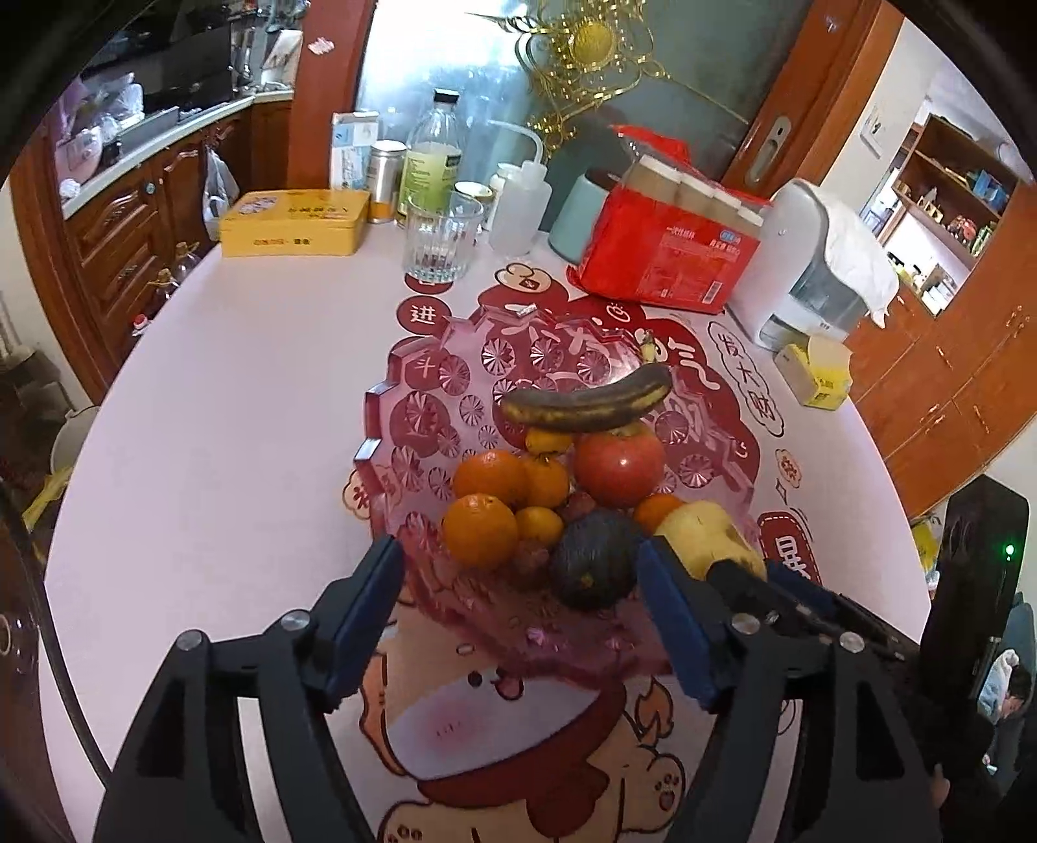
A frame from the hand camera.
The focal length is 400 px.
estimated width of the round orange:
3.9 cm
